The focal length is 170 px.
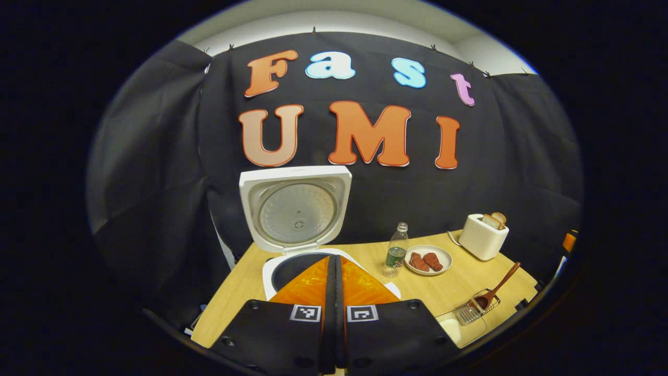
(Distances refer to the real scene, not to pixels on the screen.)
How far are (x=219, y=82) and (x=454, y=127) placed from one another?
1288 mm

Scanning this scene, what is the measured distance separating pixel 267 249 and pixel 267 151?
495mm

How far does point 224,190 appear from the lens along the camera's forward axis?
0.74 meters

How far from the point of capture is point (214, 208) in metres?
0.74

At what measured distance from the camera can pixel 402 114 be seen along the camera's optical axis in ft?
2.07

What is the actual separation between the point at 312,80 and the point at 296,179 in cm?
58.9

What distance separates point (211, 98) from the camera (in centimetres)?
57.8

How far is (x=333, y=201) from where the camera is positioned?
401 millimetres

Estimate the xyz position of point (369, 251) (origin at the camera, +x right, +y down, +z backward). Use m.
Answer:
(0.149, 0.295, -0.641)

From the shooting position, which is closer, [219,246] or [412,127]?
[412,127]

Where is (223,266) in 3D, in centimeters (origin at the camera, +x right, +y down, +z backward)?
(-69.6, 54.9, -77.4)

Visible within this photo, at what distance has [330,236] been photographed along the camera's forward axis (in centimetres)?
43.9

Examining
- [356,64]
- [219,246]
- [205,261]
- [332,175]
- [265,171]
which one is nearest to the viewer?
[265,171]

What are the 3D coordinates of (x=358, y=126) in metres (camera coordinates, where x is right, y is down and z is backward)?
(0.103, -0.298, -0.645)

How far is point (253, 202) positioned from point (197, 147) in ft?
2.26

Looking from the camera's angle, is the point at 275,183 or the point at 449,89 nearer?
the point at 275,183

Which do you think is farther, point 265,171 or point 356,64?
point 356,64

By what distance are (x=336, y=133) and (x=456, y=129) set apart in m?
0.64

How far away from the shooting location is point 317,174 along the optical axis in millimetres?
335

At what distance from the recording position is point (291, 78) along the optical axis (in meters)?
0.58

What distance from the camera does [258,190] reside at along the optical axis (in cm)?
30.7

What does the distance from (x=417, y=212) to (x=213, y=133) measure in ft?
3.72

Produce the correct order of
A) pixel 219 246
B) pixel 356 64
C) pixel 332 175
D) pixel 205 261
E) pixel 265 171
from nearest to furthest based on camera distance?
pixel 265 171, pixel 332 175, pixel 356 64, pixel 205 261, pixel 219 246
